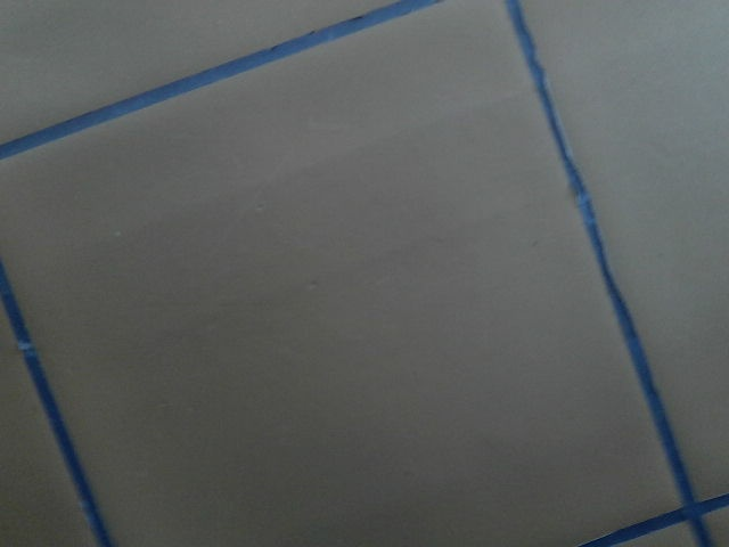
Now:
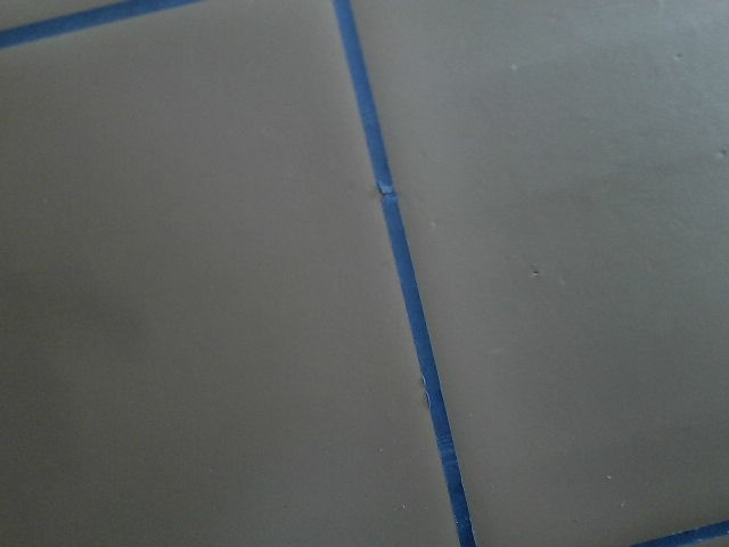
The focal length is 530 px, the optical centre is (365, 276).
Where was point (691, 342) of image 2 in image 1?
[312, 450]
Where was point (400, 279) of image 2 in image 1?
[48, 421]
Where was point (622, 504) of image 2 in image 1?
out of view
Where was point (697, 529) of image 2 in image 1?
out of view
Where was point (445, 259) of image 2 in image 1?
[84, 400]
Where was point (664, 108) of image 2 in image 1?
[255, 252]
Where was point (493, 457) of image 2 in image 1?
out of view
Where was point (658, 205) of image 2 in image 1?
[263, 335]
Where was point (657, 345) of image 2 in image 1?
[281, 456]
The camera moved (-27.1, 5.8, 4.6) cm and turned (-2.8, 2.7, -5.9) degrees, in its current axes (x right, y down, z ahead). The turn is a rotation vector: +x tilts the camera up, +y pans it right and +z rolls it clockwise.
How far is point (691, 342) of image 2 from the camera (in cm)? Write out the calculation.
Match in image 1: (312, 450)
Lens distortion: small
Corrected for the turn = (312, 450) rotated by (2.8, -2.7, 5.9) degrees = (271, 415)
Shift in x = 271 - 691 = -420 px
Pixels from centre = 271 - 365 = -94 px
Depth = (focal length × move right - pixels from centre × move ahead) / shift = (530 × (-27.1) - (-94) × 4.6) / (-420) = (-14363 - (-432.4)) / (-420) = -13930.6 / (-420) = 33.2 cm
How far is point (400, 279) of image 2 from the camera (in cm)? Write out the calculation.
Match in image 1: (48, 421)
Lens distortion: small
Corrected for the turn = (48, 421) rotated by (2.8, -2.7, 5.9) degrees = (4, 362)
Shift in x = 4 - 400 = -396 px
Pixels from centre = 4 - 365 = -361 px
Depth = (focal length × move right - pixels from centre × move ahead) / shift = (530 × (-27.1) - (-361) × 4.6) / (-396) = (-14363 - (-1660.6)) / (-396) = -12702.4 / (-396) = 32.1 cm
